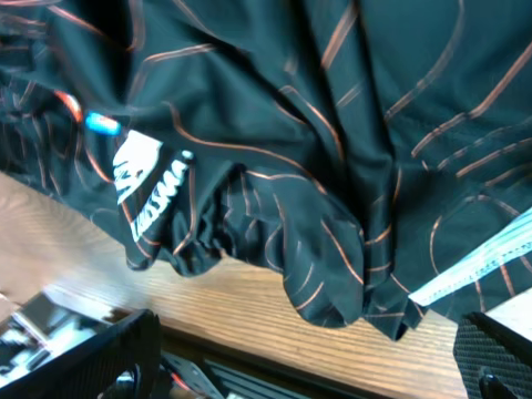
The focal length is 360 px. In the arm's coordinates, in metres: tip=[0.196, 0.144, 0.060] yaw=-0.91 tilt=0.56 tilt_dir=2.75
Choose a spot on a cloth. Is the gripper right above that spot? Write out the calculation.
Cloth: at (371, 123)
Where the gripper would land: (386, 200)
Offset right in the image ≈ -0.009 m
Offset up in the image ≈ 0.031 m
Image right, in the arm's axes = (cos(yaw), sin(yaw)) = (cos(-0.91), sin(-0.91)) = (0.614, -0.790)
Image up, in the arm's axes = (-sin(yaw), cos(yaw)) = (0.790, 0.614)
Move = offset right × image right + offset up × image up = -0.009 × (0.614, -0.790) + 0.031 × (0.790, 0.614) = (0.019, 0.026) m
New position = tip + move = (0.196, 0.144) + (0.019, 0.026) = (0.215, 0.170) m
Distance to move = √(0.019² + 0.026²) = 0.032 m
Lined up (within 0.02 m)? 0.032 ≥ 0.02, so no
